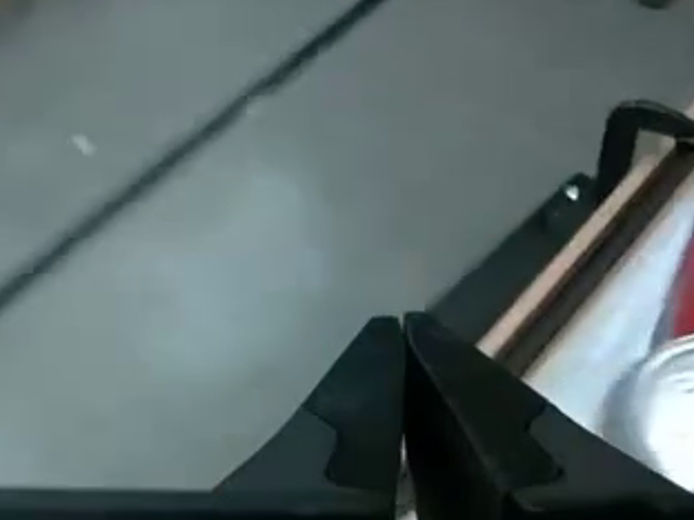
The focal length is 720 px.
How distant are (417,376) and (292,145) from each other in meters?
1.772

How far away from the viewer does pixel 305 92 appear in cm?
193.9

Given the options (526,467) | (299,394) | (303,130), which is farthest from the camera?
(303,130)

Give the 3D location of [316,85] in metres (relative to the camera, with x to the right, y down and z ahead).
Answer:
(-0.085, -0.480, 1.950)

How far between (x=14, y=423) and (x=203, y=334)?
0.424 metres

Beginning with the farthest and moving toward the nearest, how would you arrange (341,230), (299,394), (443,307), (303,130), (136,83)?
(136,83)
(303,130)
(341,230)
(299,394)
(443,307)

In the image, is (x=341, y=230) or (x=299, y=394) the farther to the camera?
(x=341, y=230)

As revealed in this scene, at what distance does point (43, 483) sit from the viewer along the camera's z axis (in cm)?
139.0

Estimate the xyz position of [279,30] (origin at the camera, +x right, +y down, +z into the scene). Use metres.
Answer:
(-0.206, -0.691, 2.116)

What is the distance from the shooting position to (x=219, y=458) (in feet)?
4.491

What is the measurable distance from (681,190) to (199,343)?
44.73 inches

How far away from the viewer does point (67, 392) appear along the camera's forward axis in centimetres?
150.1

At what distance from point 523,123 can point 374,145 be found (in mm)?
367

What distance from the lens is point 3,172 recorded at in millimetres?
1931

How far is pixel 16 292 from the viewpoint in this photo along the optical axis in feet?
5.511

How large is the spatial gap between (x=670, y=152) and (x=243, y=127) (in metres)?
1.432

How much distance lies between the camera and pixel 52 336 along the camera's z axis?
1586 mm

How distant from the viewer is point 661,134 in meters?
0.600

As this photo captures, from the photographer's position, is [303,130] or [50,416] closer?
[50,416]

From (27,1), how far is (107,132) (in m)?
0.855

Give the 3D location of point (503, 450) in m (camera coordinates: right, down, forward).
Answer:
(0.014, 0.017, 0.066)

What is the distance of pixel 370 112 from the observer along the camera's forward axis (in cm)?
185.5

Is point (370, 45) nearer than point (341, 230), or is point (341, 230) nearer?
point (341, 230)
